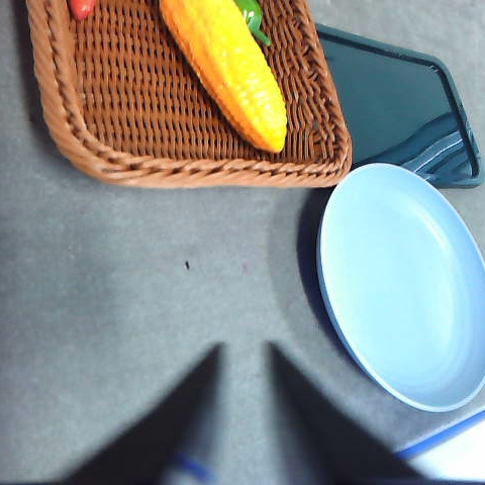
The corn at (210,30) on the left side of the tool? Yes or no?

Yes.

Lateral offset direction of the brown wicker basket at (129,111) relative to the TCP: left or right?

Left.

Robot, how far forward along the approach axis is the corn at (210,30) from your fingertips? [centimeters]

22 centimeters.

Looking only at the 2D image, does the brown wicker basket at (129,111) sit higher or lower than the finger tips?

Higher.

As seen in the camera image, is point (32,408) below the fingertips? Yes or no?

Yes.

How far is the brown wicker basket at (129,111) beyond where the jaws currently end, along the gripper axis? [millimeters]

202 millimeters.

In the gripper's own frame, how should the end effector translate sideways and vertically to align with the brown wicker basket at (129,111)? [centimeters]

8 centimeters to the left; 5 centimeters up.

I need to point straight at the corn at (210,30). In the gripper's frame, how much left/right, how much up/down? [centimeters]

2 centimeters to the left; 10 centimeters up.

